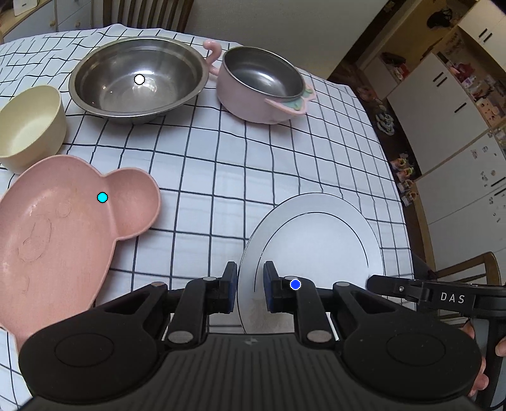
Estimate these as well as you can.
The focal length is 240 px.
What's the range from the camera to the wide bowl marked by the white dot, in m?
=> 0.289m.
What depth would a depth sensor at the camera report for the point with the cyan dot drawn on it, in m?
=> 0.200m.
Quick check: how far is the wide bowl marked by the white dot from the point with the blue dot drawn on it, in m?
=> 0.352m.
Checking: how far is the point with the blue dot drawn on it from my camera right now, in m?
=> 0.099m.
